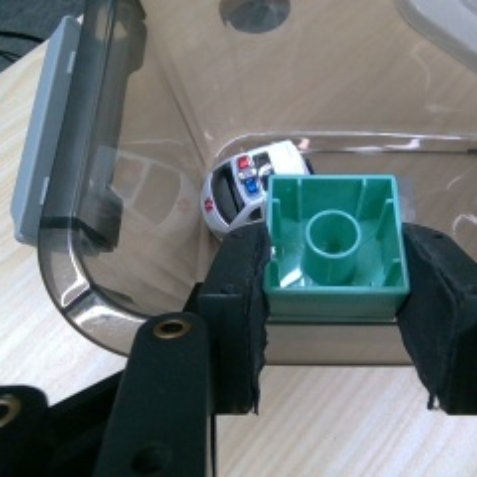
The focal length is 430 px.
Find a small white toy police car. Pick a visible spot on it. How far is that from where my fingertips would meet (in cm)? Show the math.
Where the fingertips would meet: pixel (332, 267), depth ~ 11.4 cm
Small white toy police car: pixel (233, 199), depth ~ 22.5 cm
Forward = object depth - fingertip depth = 22.5 - 11.4 = 11.1 cm
Right of the fingertips ~ -4.2 cm
Down from the fingertips ~ -2.8 cm
Total distance = sqrt(forward**2 + right**2 + down**2) = sqrt(11.1**2 + (-4.2)**2 + (-2.8)**2) = 12.2 cm
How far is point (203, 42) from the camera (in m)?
0.298
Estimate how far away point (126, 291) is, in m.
0.121
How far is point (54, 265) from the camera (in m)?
0.111
